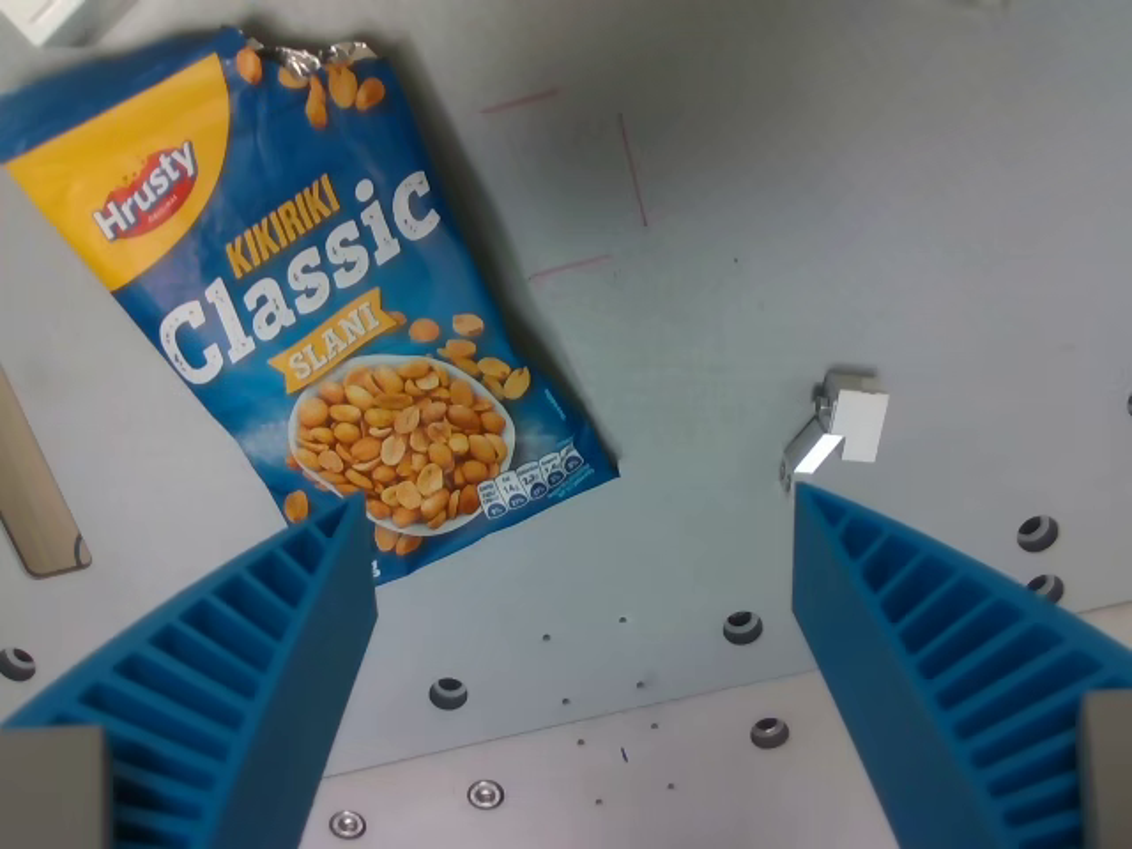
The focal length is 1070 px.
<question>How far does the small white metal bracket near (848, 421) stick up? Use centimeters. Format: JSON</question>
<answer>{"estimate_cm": 2.0}</answer>
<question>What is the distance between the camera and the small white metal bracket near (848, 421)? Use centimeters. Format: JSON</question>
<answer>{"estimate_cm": 42.2}</answer>
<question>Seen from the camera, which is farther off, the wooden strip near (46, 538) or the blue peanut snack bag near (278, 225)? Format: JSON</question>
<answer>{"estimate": "wooden strip"}</answer>
